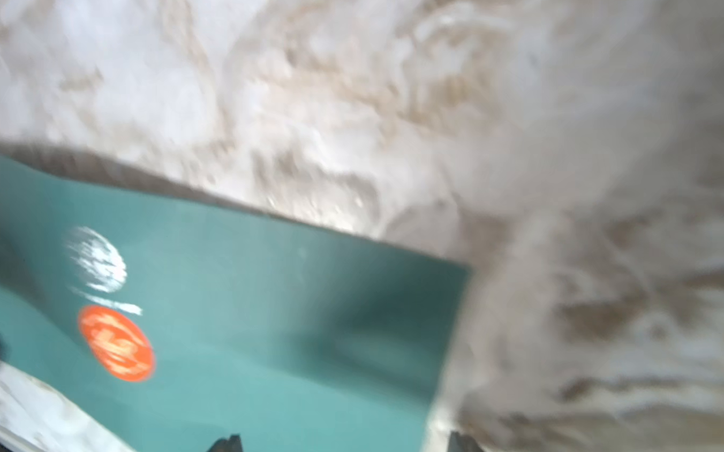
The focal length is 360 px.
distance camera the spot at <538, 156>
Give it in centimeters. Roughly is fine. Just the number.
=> 7
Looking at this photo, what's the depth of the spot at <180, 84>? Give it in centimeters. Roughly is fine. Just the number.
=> 9
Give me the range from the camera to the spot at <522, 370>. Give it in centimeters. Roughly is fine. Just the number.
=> 9
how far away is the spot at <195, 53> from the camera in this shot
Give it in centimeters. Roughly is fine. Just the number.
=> 9
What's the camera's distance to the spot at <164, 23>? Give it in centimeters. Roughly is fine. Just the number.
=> 9
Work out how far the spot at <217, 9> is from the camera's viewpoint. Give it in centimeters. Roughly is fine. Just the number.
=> 8
